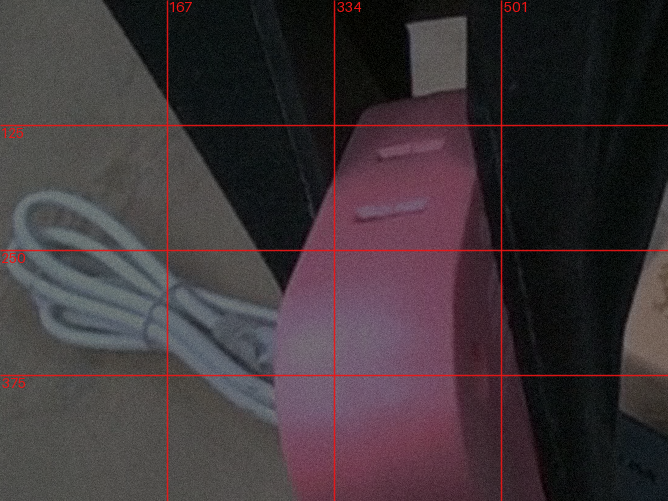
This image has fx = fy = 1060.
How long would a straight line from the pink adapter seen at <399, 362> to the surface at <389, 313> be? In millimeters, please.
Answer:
~5 millimeters
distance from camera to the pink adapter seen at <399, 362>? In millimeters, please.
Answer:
Maybe 90 millimeters.
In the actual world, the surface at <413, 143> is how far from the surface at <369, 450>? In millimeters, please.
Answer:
Just about 38 millimeters.
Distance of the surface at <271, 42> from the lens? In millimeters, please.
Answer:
109 millimeters, roughly.
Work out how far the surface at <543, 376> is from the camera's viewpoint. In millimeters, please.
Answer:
The camera is 114 millimeters from the surface at <543, 376>.
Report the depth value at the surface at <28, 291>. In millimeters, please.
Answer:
About 454 millimeters from the camera.
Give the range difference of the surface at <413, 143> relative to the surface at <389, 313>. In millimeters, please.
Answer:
23 millimeters more distance.
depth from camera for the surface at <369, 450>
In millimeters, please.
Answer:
Around 89 millimeters.
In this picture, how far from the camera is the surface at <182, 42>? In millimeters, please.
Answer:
111 millimeters, roughly.
